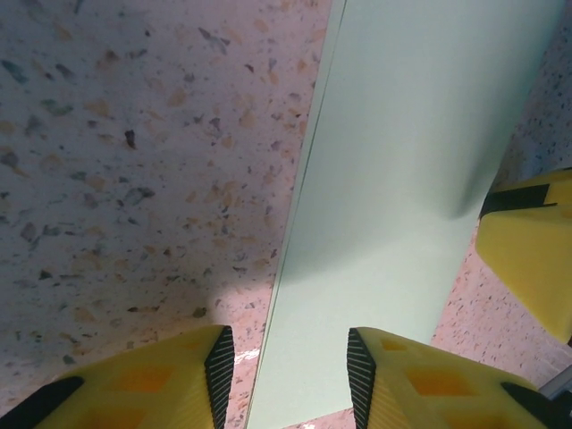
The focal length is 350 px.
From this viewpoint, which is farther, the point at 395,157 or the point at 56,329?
the point at 395,157

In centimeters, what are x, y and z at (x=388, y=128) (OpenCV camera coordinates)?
(3.0, -2.5, 10.3)

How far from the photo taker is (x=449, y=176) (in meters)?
0.127

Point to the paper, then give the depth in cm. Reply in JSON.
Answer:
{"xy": [402, 179], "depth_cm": 11.5}

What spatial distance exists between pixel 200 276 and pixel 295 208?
1.22 inches

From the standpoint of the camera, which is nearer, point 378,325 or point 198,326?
point 198,326

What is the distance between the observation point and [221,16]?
69 millimetres

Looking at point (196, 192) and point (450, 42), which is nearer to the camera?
point (196, 192)

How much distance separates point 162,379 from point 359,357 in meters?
0.043

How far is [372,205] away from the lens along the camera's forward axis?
0.366 feet

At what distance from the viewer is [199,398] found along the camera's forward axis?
0.206 feet

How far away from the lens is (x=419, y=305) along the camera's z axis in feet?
0.491

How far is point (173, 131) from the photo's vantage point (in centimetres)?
7.3

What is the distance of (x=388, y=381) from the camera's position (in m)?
0.061

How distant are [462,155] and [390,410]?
0.324 feet

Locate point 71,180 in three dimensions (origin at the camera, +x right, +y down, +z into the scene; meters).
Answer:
(-0.041, -0.007, 0.066)

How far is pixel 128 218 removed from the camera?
7.5 centimetres
